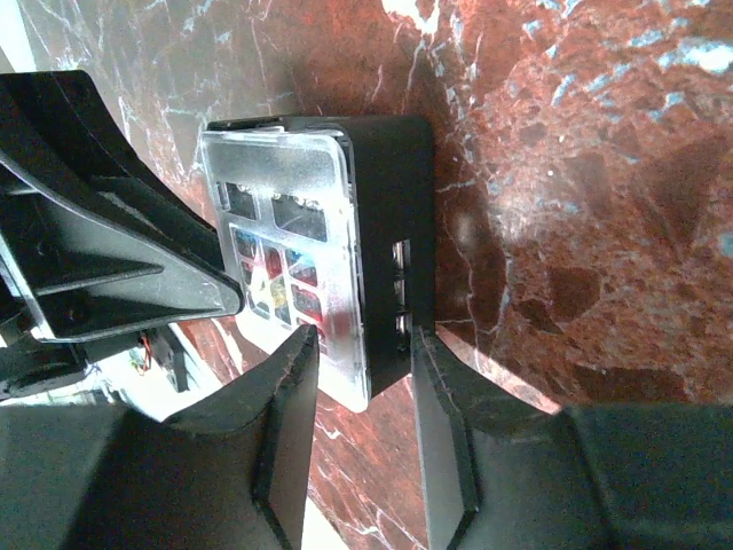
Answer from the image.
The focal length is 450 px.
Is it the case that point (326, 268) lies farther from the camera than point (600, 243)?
yes
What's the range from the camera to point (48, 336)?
17.7 cm
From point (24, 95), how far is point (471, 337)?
19.6 cm
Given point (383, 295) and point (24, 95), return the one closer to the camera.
point (383, 295)
